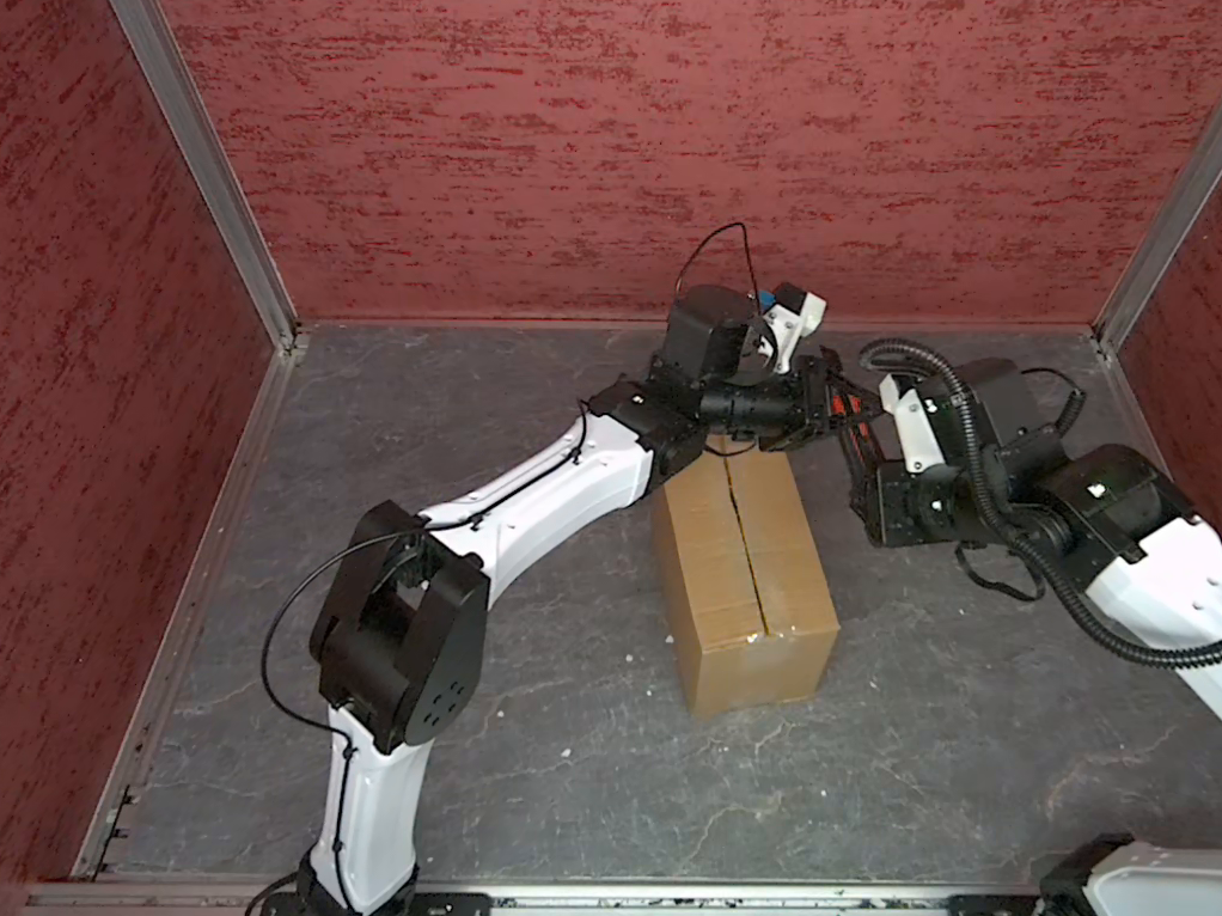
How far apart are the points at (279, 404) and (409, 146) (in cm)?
40.0
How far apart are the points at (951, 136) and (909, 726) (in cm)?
66.6
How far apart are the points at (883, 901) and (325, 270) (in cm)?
101.0
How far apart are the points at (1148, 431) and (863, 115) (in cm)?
60.2
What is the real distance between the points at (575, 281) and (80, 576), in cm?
66.9
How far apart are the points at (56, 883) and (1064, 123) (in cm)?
130.5
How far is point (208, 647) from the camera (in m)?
0.930
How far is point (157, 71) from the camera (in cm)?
94.4
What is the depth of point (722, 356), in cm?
69.5
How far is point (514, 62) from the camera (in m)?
0.950
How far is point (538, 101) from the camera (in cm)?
99.3
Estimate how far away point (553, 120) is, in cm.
100.1
